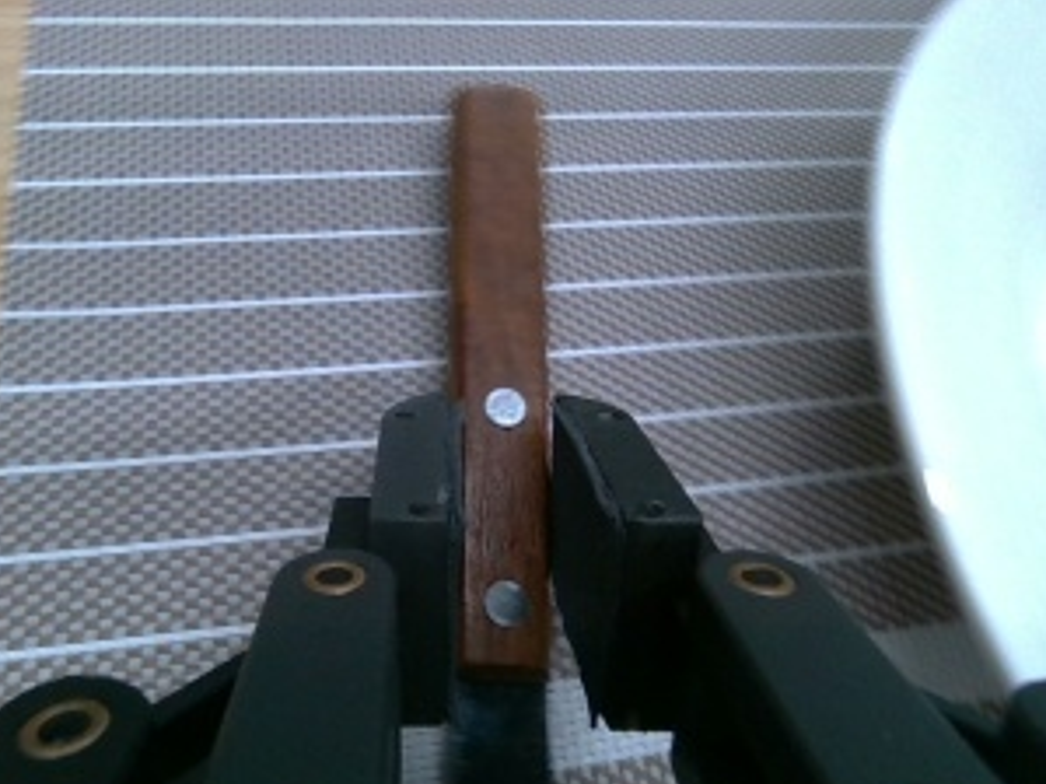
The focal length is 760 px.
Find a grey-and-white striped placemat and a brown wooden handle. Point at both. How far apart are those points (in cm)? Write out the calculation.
Grey-and-white striped placemat: at (218, 320), depth: about 12.2 cm
Brown wooden handle: at (498, 334), depth: about 10.2 cm
Offset across the image: about 4.3 cm
Depth offset = 12.2 - 10.2 = 2.0 cm
Distance = sqrt(offset across the image^2 + depth offset^2) = sqrt(4.3^2 + 2.0^2) = 4.7 cm
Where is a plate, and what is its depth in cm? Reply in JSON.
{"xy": [1023, 187], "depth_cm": 11.3}
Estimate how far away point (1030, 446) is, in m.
0.095
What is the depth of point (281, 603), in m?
0.065
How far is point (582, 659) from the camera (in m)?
0.082
